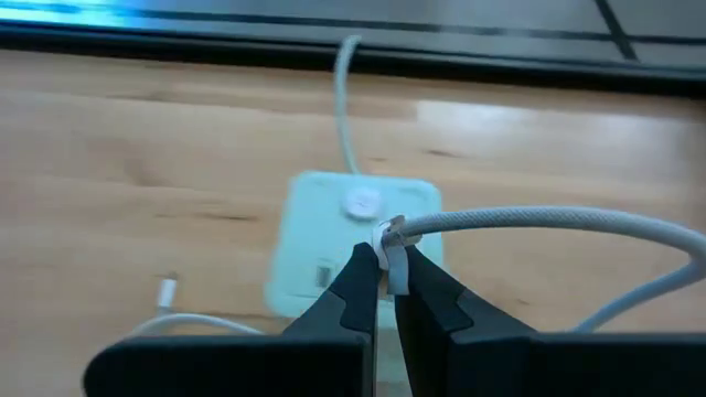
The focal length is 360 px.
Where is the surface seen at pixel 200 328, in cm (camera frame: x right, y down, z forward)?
(-9.0, 7.5, 20.9)

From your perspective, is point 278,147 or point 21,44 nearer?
point 278,147

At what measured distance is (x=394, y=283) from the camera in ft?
0.294

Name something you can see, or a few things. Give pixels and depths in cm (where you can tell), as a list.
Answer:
- grey braided cable [551,217]
- white power cube [331,259]: 14.0 cm

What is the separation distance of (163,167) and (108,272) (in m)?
0.086

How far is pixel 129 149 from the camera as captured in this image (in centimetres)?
28.3

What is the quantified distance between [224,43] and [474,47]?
22.8 centimetres

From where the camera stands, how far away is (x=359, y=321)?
0.201 feet

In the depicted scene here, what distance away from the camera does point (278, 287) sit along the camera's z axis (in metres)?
0.135

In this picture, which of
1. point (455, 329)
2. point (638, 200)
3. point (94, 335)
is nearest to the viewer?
point (455, 329)

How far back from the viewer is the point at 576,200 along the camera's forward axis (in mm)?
258

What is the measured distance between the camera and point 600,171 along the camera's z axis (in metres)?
0.273

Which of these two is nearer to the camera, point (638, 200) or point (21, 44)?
point (638, 200)

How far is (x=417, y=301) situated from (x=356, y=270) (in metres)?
0.016

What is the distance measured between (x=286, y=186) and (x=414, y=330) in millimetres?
199

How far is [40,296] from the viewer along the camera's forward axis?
0.219 m

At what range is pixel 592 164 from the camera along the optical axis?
0.276 meters

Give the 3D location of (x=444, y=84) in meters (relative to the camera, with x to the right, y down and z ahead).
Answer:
(0.082, -0.105, 0.325)
